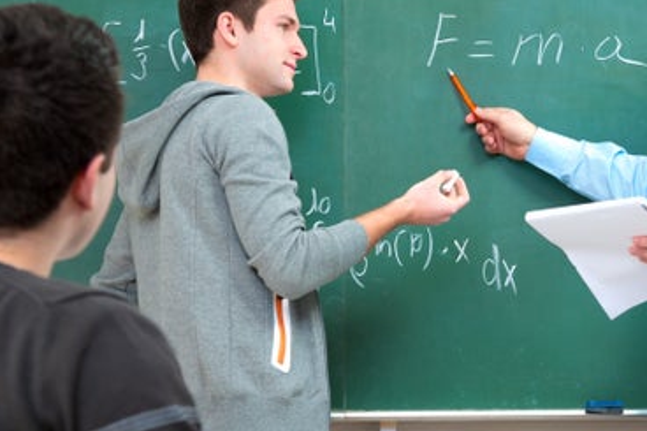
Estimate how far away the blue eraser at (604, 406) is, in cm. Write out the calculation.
Edge pixels: (584, 407), (624, 407)
Physical size ≈ 9.9 cm
Apparent size = 624 - 584 = 40 px
Focal length ≈ 1350 px
Distance from the camera = focal length * physical size / apparent size = 1350 * 9.9 / 40 = 334.1 cm
